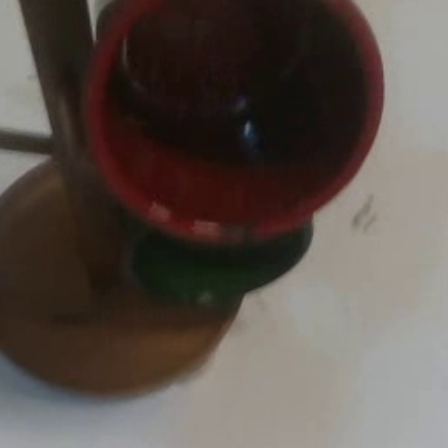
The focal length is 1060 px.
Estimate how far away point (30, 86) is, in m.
0.641
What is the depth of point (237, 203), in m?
0.382
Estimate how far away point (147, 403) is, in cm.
56.1
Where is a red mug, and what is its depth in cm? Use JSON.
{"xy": [235, 88], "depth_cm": 42.3}
